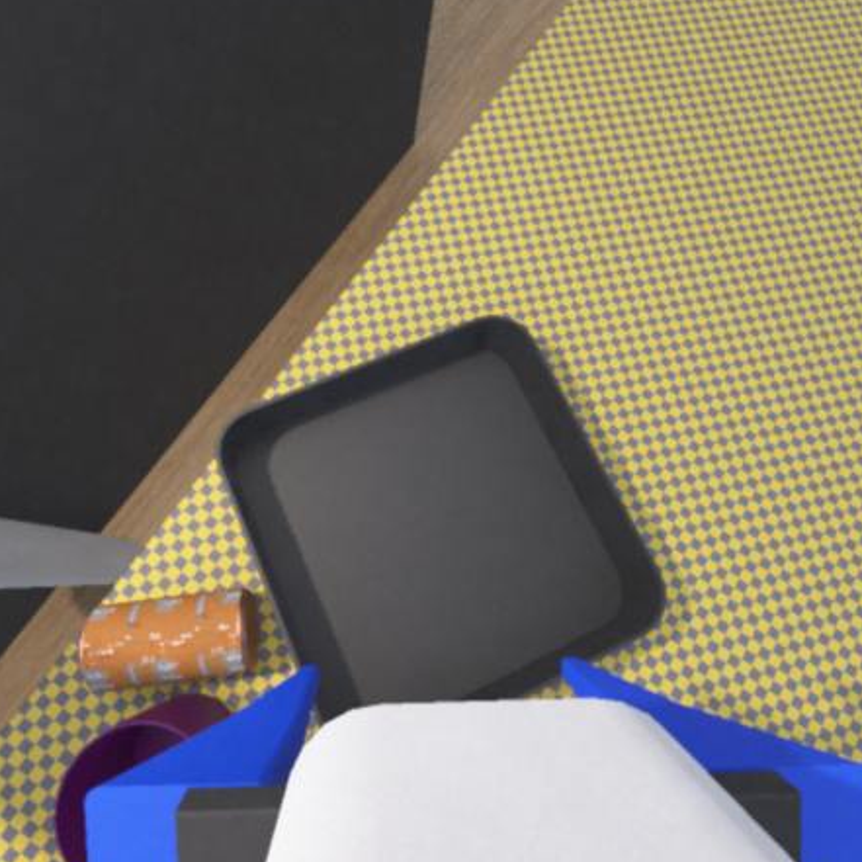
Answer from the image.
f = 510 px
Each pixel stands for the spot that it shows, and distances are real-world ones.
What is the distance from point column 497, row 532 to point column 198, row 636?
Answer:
268 millimetres
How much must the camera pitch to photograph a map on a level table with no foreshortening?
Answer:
18°
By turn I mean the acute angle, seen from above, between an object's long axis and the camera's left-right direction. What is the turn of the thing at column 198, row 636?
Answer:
8°
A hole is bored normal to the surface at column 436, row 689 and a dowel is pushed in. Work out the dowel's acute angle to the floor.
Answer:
90°
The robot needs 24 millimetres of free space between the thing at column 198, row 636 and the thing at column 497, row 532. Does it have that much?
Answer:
No
